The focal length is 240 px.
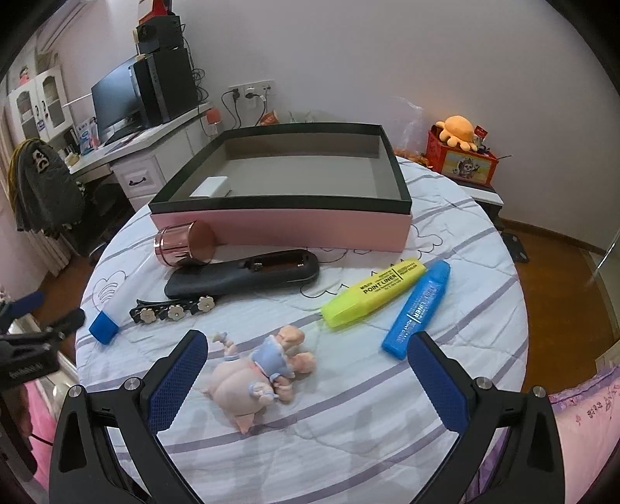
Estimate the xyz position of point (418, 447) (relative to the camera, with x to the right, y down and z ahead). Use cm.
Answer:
(7.4, 11.9, 11.0)

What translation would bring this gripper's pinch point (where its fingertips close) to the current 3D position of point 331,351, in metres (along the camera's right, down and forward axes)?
(0.018, 0.026, 0.038)

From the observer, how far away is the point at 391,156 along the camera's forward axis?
0.26m

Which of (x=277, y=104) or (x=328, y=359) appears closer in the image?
(x=328, y=359)

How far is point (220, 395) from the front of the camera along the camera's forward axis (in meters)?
0.13

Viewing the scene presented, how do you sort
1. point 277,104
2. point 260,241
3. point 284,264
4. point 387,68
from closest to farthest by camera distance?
1. point 284,264
2. point 260,241
3. point 387,68
4. point 277,104

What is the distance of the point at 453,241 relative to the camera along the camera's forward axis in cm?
22.9

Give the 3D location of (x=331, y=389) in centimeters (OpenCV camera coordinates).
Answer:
(1.8, 8.5, 14.8)

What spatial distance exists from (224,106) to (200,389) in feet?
4.34

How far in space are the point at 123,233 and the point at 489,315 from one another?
1.571 ft

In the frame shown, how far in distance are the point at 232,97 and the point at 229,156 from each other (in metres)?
0.92

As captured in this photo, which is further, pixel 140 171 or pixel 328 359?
pixel 140 171

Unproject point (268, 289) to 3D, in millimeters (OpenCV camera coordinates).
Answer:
(-33, 21, 209)

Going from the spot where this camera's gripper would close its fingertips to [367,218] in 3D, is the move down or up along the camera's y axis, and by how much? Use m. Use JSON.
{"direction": "up", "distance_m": 0.078}

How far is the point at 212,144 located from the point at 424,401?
0.44 m

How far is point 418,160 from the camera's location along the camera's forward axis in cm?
98.8

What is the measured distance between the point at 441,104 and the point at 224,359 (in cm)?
128.4

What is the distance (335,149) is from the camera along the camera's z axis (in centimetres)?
36.8

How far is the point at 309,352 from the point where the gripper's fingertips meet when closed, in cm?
4.2

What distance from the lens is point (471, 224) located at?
24.4 centimetres

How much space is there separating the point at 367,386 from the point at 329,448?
0.167 ft

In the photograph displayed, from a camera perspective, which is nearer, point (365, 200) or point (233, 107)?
point (365, 200)

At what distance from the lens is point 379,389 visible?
0.471 ft

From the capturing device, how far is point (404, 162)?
0.35 m

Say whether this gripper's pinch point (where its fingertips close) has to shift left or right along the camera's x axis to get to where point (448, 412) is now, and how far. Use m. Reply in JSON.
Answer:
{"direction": "right", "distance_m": 0.051}

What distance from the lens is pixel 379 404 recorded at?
0.14 metres

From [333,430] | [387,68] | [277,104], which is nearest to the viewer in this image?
[333,430]
